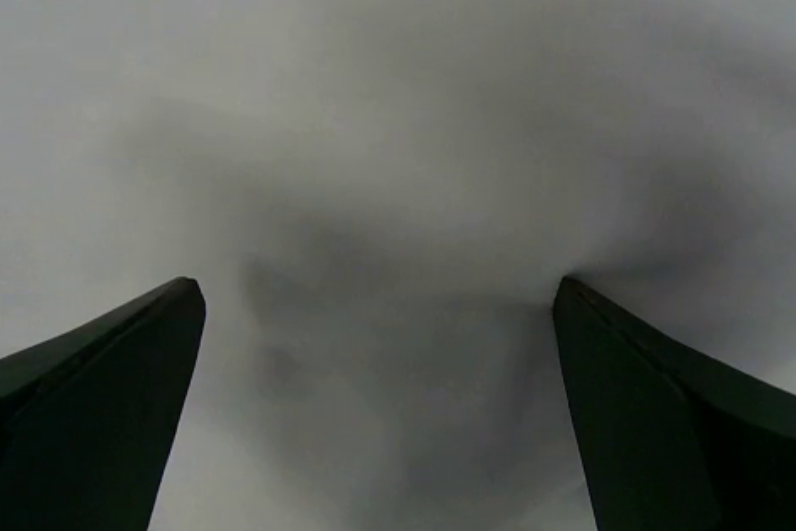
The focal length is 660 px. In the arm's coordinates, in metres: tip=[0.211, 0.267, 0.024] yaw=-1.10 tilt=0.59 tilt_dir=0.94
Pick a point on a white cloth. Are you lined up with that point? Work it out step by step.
White cloth: pixel (370, 69)
Where the gripper would land: (395, 273)
Error right in the image: about -0.005 m
Error up in the image: about 0.049 m
Image right, in the arm's axes = (cos(yaw), sin(yaw)) = (cos(-1.10), sin(-1.10)) = (0.454, -0.891)
Image up, in the arm's axes = (-sin(yaw), cos(yaw)) = (0.891, 0.454)
Move = error right * image right + error up * image up = -0.005 * (0.454, -0.891) + 0.049 * (0.891, 0.454) = (0.041, 0.027) m
Goal = tip + move = (0.211, 0.267) + (0.041, 0.027) = (0.252, 0.294) m
Length of the move = sqrt(0.041^2 + 0.027^2) = 0.049 m
Lined up (within 0.02 m)? 0.049 >= 0.02, so no
